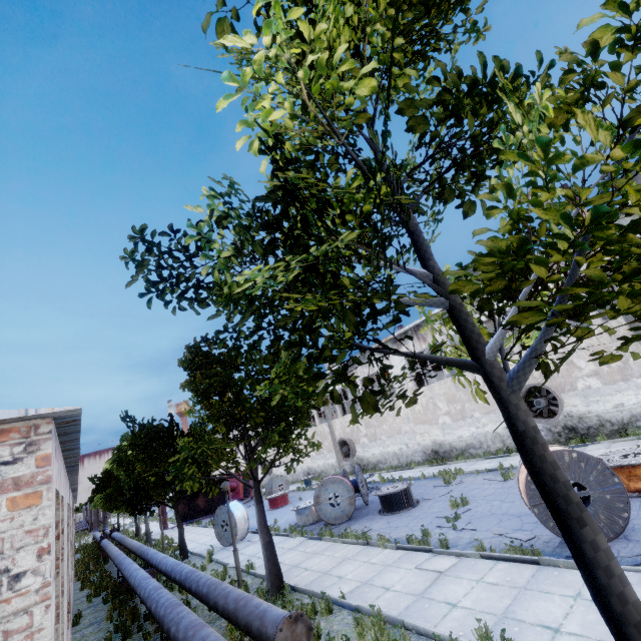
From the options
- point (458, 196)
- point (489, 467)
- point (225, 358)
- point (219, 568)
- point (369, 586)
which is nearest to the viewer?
point (458, 196)

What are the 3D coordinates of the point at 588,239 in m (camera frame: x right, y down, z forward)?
(2.49, -0.75, 2.98)

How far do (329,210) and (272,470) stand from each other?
45183 mm

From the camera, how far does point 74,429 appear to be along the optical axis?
4.58 metres

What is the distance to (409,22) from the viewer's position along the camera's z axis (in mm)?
3961

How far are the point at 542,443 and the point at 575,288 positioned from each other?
1.77m

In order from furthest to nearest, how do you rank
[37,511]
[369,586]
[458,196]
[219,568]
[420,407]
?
[420,407], [219,568], [369,586], [458,196], [37,511]

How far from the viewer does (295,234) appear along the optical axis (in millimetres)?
3828

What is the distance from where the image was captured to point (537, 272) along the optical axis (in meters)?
2.73

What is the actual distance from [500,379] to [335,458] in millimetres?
32211

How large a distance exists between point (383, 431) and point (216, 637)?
2349 cm

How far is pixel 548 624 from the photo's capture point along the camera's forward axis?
550 cm

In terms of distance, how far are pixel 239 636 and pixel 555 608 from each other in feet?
23.7

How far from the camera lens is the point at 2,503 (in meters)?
3.25

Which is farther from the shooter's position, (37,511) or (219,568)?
(219,568)

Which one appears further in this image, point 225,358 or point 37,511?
point 225,358

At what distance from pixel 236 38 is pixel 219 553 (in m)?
20.7

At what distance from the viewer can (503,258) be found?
2.71m

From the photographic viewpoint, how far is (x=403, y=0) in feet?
14.1

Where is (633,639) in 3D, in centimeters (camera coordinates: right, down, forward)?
(266, 271, 272)

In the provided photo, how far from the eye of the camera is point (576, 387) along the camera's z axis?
55.6 ft

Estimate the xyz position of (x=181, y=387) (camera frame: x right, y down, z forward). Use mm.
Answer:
(-4747, 2279, 10969)

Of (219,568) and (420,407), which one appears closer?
(219,568)
